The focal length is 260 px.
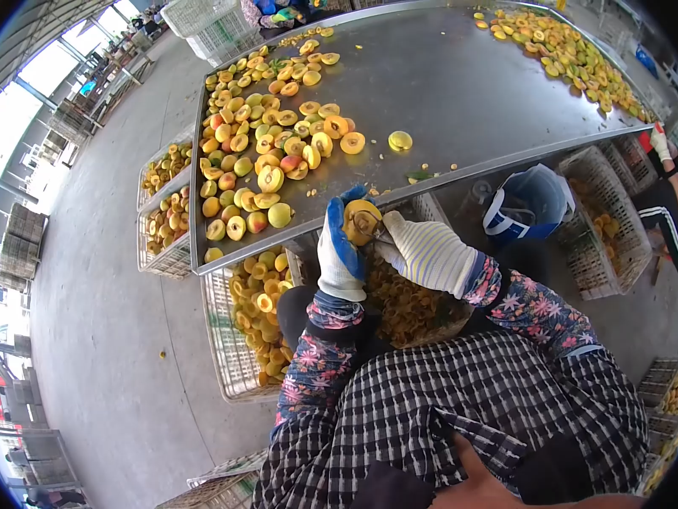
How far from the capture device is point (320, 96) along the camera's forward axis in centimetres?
78.9

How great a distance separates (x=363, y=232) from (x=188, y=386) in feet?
4.23

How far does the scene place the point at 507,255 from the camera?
84.5 cm

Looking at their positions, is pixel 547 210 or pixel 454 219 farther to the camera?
pixel 454 219

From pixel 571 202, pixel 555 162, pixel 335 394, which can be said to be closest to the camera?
pixel 335 394

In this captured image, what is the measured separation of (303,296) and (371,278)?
0.49 m

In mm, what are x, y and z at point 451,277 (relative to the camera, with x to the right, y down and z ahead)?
(144, 29, 312)

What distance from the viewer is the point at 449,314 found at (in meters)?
0.82

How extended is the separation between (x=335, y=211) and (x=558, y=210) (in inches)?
33.07

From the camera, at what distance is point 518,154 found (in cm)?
51.0

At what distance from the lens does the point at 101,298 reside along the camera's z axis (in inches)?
60.91

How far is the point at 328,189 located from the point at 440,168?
0.30 meters

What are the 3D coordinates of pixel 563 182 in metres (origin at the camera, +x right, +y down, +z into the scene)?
(0.710, -0.230, 0.572)

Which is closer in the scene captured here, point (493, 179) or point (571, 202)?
point (571, 202)

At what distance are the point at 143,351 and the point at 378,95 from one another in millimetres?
1798

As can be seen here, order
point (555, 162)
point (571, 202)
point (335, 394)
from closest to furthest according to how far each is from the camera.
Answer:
point (335, 394) < point (571, 202) < point (555, 162)

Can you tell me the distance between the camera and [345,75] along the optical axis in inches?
31.18

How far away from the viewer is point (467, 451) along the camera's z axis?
16.2 centimetres

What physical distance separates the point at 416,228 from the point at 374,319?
617 millimetres

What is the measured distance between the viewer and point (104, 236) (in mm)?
1848

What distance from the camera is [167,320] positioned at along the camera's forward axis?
1234 millimetres

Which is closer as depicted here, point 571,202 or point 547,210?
point 571,202

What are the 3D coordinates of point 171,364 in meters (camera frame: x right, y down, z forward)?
(-0.913, 0.597, 1.125)
